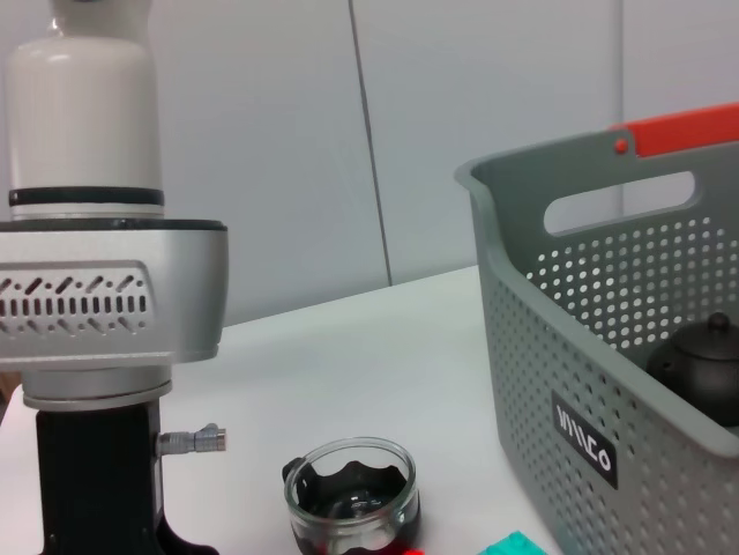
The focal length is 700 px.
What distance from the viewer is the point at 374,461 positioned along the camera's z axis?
1.389 feet

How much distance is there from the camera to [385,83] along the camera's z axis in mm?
682

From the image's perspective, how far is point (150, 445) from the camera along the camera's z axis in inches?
10.45

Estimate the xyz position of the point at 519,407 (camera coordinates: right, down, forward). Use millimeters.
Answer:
(80, 71, 395)

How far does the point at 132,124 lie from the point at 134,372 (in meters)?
0.091

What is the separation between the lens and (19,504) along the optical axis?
49.2 centimetres

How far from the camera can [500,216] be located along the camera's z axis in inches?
17.77

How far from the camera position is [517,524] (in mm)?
408

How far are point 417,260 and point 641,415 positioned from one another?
520 mm

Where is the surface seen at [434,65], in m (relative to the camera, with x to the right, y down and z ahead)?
(0.057, -0.212, 0.686)

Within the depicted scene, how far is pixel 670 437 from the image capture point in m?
0.238

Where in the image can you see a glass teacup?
[349, 501]

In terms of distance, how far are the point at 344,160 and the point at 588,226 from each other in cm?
29.7

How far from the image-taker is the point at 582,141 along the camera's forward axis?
45.3cm

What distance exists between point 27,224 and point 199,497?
28.4cm

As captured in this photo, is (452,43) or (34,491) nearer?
(34,491)

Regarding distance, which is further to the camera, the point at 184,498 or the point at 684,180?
the point at 684,180
